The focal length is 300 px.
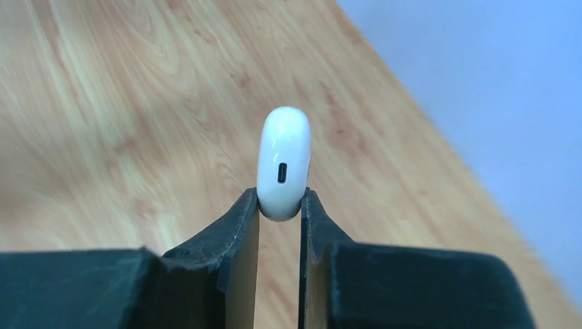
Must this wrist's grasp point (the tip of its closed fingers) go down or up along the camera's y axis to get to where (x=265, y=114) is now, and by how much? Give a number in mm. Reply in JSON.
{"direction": "up", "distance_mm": 87}

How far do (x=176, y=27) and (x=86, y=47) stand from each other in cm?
12.8

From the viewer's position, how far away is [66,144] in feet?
1.140

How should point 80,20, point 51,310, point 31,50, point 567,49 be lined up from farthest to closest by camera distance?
point 80,20
point 31,50
point 567,49
point 51,310

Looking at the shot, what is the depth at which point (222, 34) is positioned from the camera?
464 mm

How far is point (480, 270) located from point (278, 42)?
496 mm

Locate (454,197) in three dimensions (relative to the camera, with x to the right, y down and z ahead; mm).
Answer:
(241, 49, 424)

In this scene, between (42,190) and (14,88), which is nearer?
(42,190)

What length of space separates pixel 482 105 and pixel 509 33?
0.093 meters

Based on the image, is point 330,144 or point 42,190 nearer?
point 42,190

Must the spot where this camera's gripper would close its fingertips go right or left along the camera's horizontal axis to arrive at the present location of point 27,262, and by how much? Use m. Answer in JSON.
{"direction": "left", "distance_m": 0.024}

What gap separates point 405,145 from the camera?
0.444 m

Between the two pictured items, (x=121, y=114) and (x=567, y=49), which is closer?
(x=567, y=49)

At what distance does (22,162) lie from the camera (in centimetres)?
33.0

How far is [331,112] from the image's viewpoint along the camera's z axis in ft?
1.451

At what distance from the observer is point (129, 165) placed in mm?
352

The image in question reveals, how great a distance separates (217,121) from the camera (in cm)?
39.9

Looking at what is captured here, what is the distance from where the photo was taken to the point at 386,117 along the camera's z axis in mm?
459

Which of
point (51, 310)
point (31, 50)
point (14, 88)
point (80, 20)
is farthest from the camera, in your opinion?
point (80, 20)

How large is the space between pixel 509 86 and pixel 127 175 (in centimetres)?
47.5

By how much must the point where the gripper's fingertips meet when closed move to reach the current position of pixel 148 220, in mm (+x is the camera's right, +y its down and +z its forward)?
(-152, 47, 182)

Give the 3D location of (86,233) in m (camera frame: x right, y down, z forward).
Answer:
(-0.217, 0.076, 0.313)

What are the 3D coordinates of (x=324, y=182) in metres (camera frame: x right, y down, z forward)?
(0.049, 0.026, 0.393)

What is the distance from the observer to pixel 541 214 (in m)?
0.384

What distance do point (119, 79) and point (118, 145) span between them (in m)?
0.101

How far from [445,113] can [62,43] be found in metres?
0.560

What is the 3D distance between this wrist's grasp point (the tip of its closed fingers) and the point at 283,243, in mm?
215
